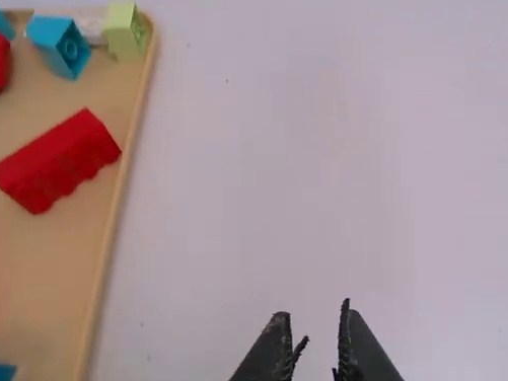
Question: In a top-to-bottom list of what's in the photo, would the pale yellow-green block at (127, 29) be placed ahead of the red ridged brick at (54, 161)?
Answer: yes

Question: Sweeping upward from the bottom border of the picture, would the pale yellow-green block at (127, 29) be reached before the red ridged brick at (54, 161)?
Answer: no

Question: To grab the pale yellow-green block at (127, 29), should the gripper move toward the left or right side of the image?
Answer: left

